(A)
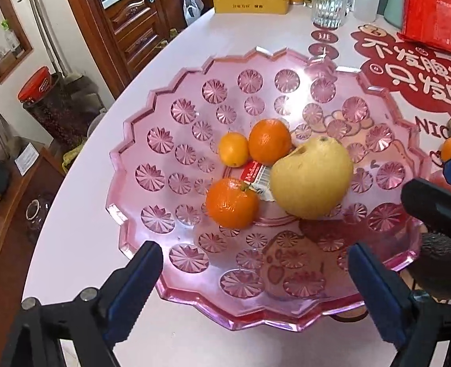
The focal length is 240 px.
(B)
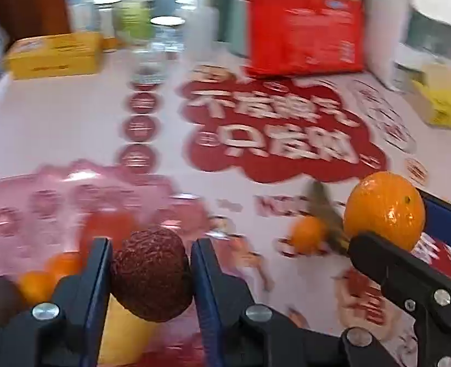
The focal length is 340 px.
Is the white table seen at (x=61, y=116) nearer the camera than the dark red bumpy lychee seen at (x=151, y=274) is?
No
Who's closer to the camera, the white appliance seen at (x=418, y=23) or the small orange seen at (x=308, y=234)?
The small orange
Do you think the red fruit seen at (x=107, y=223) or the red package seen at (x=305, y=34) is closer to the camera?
The red fruit
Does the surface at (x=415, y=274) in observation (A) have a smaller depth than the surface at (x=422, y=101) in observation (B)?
Yes
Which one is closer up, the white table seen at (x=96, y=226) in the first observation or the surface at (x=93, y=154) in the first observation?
The white table seen at (x=96, y=226) in the first observation
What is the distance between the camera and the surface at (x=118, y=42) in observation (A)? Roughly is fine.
~1064 millimeters
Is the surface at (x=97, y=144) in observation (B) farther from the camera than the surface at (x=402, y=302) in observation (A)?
Yes
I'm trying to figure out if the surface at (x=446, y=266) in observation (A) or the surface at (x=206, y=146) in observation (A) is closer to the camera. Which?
The surface at (x=446, y=266) in observation (A)
